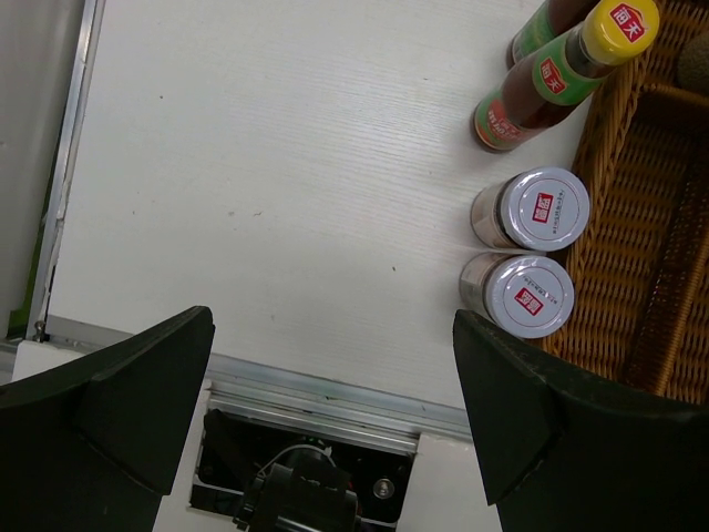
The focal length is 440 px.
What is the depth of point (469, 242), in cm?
40.4
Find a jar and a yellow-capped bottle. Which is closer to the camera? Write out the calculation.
Jar: pixel (537, 211), depth ≈ 30.9 cm
Yellow-capped bottle: pixel (557, 77), depth ≈ 25.3 cm
Comparison: 25.3 < 30.9
Closer to the camera: yellow-capped bottle
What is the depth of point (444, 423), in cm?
41.8
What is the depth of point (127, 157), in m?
0.403
